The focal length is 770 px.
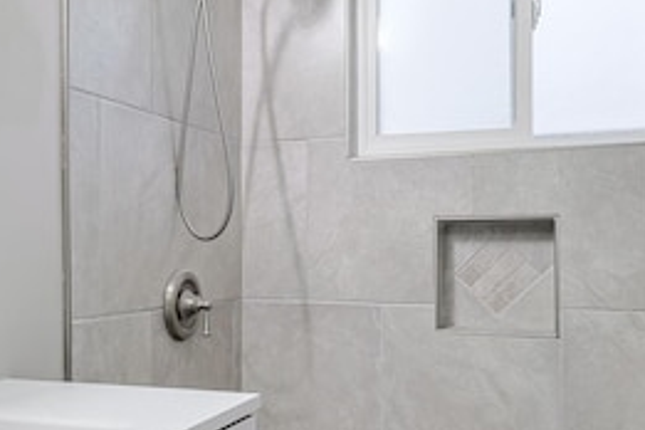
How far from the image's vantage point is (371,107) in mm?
2153

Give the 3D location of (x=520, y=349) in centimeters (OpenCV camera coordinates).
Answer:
(48, 33, 196)

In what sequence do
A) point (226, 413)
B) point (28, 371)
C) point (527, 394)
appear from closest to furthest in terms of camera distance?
point (226, 413), point (28, 371), point (527, 394)

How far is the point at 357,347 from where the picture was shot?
81.8 inches

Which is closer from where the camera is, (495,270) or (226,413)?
(226,413)

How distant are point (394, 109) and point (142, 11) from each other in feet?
2.61

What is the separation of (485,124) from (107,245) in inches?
42.1

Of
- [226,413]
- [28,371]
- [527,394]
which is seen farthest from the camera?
[527,394]

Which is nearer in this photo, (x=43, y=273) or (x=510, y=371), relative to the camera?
(x=43, y=273)

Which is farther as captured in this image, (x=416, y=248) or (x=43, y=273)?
(x=416, y=248)

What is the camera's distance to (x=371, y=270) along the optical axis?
6.78ft

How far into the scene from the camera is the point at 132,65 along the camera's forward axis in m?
1.63

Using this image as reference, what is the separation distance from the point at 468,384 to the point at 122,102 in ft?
3.63

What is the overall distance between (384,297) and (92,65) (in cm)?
99

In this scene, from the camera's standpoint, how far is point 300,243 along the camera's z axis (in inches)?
83.7

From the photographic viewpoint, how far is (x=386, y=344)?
2051mm

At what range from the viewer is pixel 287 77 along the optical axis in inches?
84.5

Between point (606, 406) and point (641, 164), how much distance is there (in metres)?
0.58

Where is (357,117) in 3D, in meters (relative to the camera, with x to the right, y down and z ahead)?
(0.09, -0.27, 2.14)

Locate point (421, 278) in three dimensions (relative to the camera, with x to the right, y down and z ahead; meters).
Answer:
(0.25, 0.16, 2.02)

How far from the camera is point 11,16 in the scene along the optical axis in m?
1.27

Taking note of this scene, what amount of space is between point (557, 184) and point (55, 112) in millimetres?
1201

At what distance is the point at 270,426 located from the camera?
7.02ft
